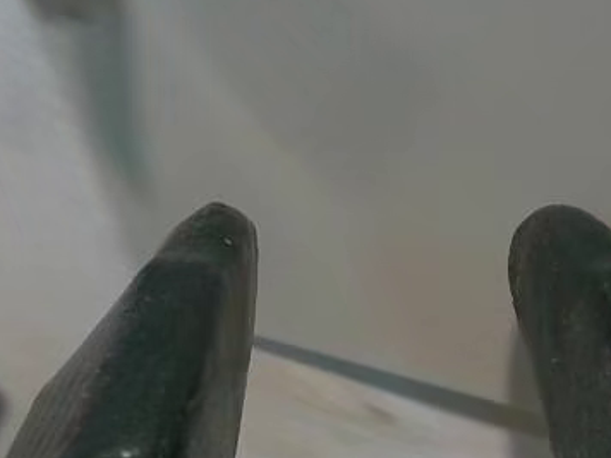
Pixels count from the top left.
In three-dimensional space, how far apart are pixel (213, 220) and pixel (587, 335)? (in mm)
47
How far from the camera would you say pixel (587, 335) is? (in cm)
7.3
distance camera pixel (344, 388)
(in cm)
17.0
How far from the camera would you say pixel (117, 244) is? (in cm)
21.1
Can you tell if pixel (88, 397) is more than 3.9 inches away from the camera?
No
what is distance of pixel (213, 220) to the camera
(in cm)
9.0
